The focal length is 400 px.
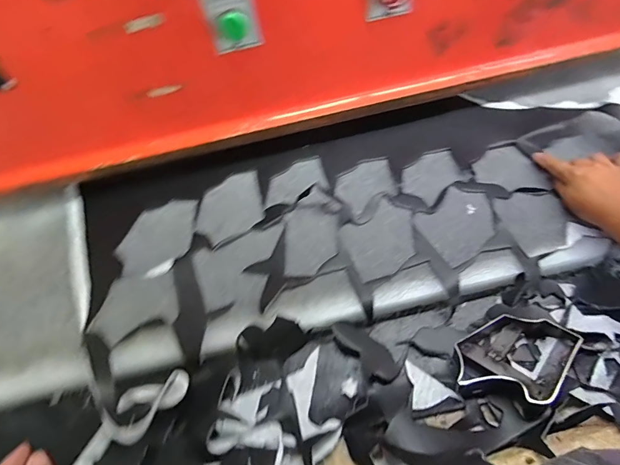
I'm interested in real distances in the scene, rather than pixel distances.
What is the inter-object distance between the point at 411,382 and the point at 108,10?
25.43 inches

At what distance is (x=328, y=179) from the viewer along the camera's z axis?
25.90 inches

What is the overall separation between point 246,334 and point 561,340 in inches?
15.72

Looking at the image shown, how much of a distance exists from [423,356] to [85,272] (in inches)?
19.78

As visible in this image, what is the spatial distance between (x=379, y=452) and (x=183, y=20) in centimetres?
63.7

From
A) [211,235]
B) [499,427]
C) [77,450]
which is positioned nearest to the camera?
[499,427]

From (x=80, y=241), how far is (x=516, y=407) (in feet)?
2.14

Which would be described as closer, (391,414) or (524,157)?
(391,414)

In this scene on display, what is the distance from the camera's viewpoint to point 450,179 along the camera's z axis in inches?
24.94

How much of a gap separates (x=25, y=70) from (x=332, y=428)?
62.5cm

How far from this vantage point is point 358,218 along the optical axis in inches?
23.80

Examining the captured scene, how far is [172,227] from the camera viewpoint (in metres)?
0.63

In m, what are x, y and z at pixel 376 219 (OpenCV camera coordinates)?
(0.102, -0.020, 0.603)

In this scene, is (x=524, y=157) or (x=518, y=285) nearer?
(x=518, y=285)

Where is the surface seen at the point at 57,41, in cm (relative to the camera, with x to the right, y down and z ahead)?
(-34.7, -26.2, 56.1)

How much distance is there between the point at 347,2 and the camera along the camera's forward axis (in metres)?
0.54

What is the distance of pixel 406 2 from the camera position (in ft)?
1.73

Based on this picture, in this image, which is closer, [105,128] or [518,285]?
[518,285]

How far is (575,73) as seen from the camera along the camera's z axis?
2.260 ft

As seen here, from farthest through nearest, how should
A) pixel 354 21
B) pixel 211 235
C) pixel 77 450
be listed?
1. pixel 211 235
2. pixel 354 21
3. pixel 77 450

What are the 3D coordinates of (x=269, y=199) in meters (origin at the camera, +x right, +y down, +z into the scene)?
(-0.064, -0.053, 0.645)

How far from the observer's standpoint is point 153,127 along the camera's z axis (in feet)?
2.21

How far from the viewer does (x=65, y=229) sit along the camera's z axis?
65.1 centimetres
